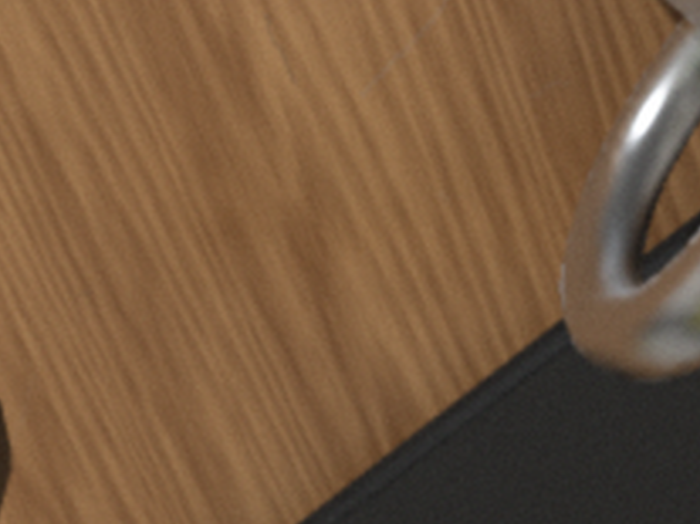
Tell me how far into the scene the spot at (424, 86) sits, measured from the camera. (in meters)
0.185 meters
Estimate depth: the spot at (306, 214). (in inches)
7.7 inches
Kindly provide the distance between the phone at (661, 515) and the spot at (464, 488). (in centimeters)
3.2 centimeters
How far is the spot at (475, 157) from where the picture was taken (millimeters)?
189 millimeters
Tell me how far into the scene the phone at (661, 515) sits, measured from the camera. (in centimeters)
20.0 centimeters
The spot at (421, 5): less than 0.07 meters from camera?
No
